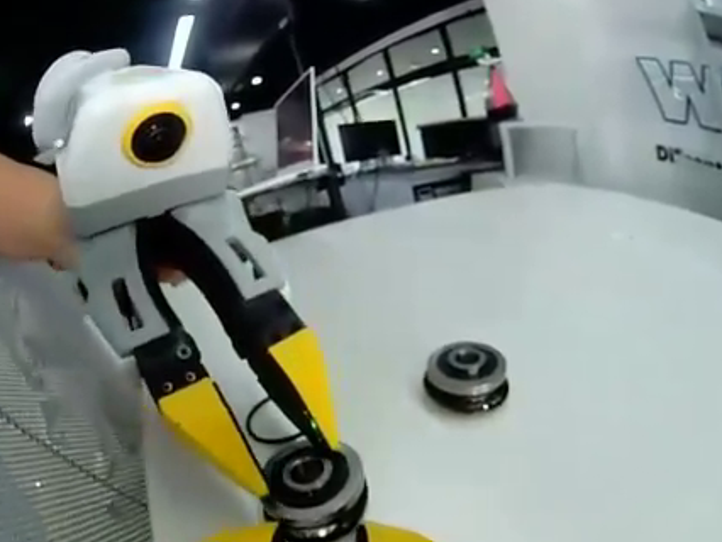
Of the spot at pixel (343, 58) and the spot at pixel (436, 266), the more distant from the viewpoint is the spot at pixel (343, 58).
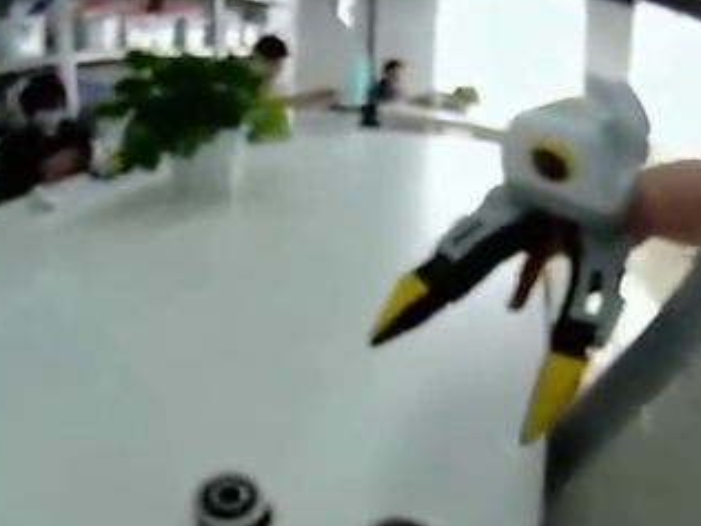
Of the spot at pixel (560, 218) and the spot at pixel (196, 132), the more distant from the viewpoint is the spot at pixel (196, 132).
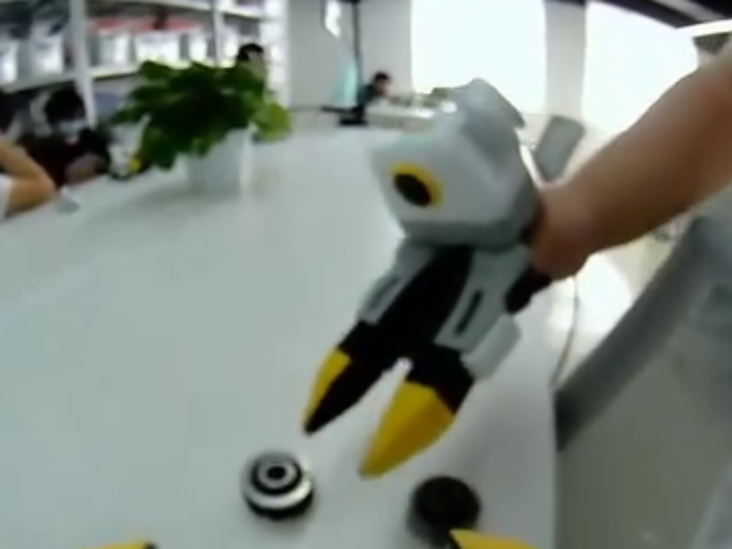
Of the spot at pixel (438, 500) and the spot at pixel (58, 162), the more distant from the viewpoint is the spot at pixel (58, 162).
